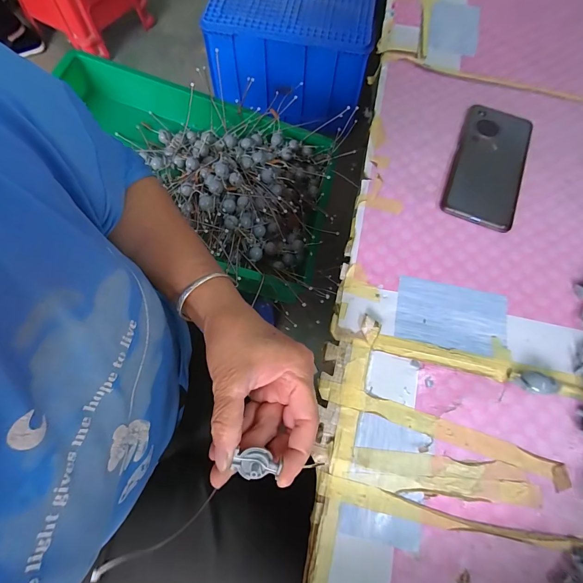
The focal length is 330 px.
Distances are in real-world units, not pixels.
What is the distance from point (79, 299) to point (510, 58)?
593 millimetres

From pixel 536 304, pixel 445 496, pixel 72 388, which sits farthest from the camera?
pixel 536 304

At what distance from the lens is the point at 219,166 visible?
59.8 cm

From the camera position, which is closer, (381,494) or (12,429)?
(12,429)

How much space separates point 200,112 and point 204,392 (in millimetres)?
564

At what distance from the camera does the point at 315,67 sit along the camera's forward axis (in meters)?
1.08

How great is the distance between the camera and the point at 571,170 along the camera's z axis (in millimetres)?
382

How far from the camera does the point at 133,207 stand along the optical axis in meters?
0.32

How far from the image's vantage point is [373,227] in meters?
0.36

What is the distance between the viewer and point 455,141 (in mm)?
391

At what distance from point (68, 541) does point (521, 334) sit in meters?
0.40

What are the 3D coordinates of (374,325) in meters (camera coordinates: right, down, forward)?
(0.079, 0.032, 0.313)

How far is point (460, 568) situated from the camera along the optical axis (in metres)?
0.26

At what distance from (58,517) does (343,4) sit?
1.43m

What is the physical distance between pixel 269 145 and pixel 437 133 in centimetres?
37.1

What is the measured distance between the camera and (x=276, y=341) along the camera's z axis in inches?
9.89

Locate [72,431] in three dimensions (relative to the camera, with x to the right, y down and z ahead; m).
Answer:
(-0.144, 0.092, 0.214)

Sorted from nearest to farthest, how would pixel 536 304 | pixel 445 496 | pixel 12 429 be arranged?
1. pixel 12 429
2. pixel 445 496
3. pixel 536 304

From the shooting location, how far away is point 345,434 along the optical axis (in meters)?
0.29

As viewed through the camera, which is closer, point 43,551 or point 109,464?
point 43,551

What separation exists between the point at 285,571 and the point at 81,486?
245 millimetres

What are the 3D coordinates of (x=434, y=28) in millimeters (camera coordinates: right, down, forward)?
(204, -373, 464)
